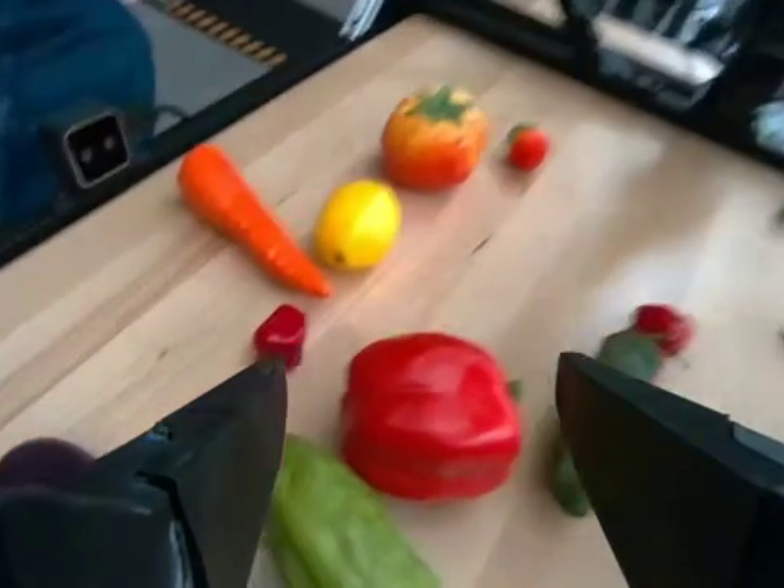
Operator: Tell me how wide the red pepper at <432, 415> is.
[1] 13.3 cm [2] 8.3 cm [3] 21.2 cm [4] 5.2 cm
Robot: 2
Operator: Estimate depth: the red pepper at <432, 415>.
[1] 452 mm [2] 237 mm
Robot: 2
